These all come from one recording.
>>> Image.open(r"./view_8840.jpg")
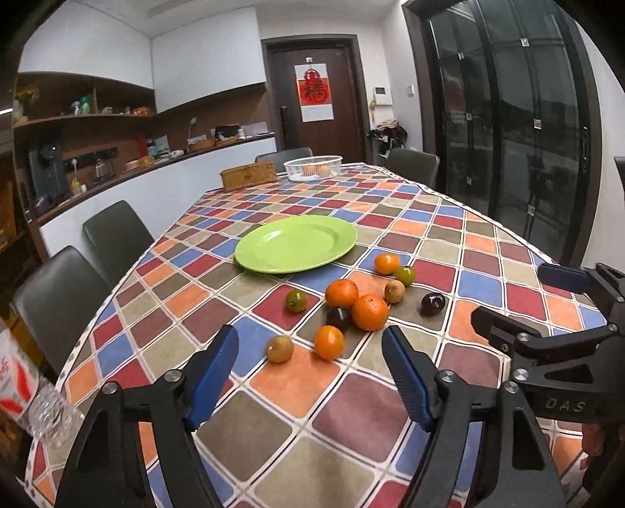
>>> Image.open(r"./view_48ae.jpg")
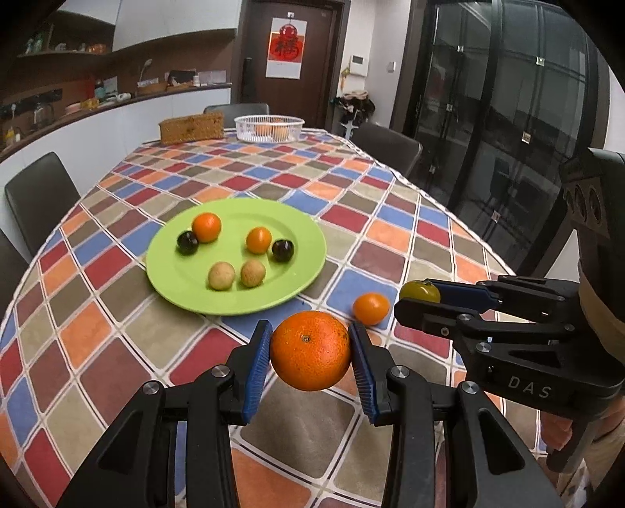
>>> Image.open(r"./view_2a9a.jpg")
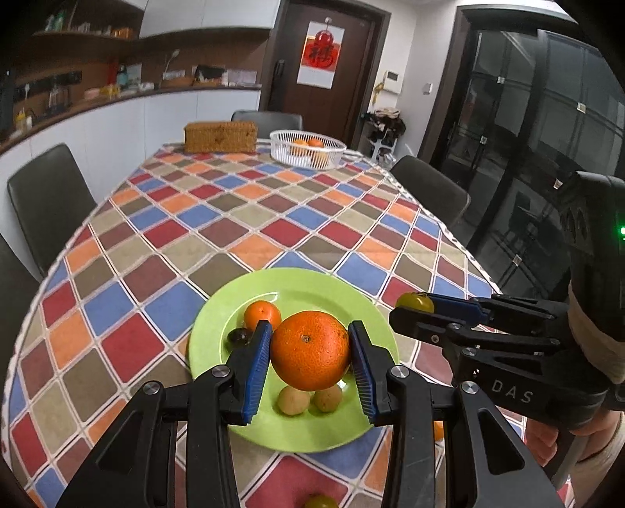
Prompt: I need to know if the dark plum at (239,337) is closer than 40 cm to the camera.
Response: yes

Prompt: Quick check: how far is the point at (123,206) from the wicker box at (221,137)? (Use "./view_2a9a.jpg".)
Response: Between the point at (123,206) and the wicker box at (221,137), the distance is 42.3 cm.

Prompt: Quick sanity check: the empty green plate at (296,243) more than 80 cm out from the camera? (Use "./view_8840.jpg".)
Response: no

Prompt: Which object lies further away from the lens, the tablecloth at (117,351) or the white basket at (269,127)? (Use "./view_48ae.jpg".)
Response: Comparing how far the tablecloth at (117,351) and the white basket at (269,127) are from the camera, the farther is the white basket.

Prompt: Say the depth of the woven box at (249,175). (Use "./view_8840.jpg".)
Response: From the lens, the woven box at (249,175) is about 100.6 cm away.

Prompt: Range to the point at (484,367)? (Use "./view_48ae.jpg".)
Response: The z-distance from the camera to the point at (484,367) is 7.3 cm.

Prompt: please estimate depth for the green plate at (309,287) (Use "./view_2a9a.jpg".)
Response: The picture puts the green plate at (309,287) at a depth of 30.1 cm.

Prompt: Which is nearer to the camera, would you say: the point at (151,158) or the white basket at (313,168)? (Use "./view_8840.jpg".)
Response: When the point at (151,158) and the white basket at (313,168) are compared by distance to the camera, the closer is the white basket at (313,168).

